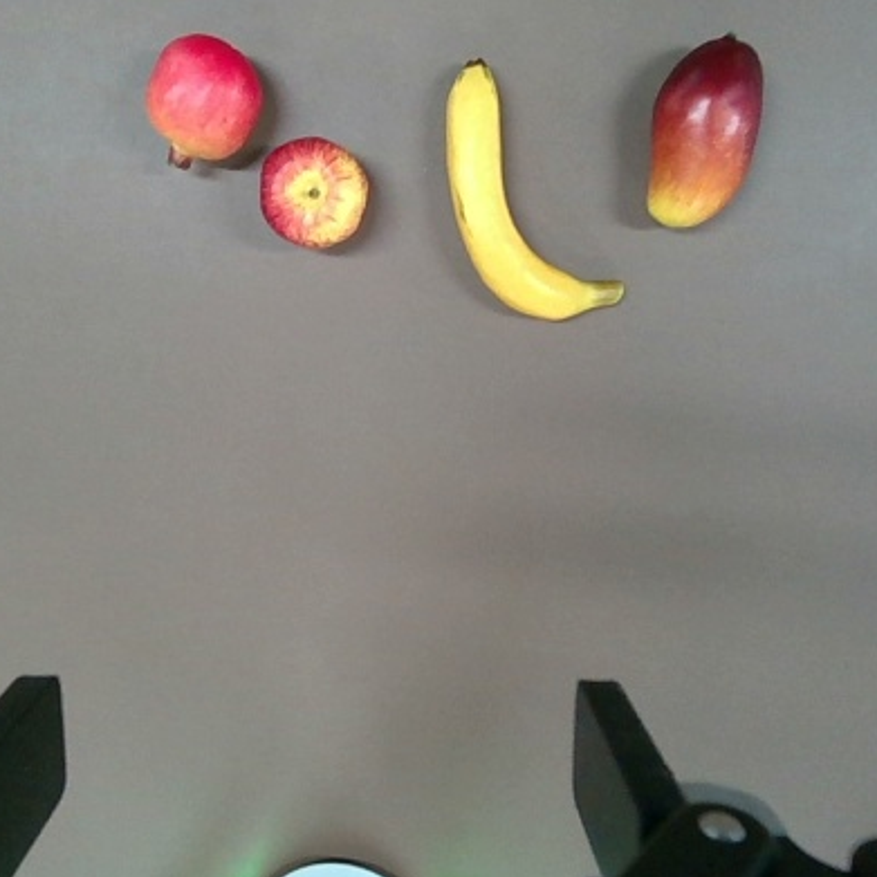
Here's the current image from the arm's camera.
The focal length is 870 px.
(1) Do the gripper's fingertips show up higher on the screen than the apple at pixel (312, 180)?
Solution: no
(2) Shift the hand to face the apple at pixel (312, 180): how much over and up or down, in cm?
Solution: 2.9 cm left, 16.7 cm up
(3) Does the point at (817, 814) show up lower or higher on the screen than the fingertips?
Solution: lower
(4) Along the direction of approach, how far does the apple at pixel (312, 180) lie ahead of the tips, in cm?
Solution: 41.5 cm
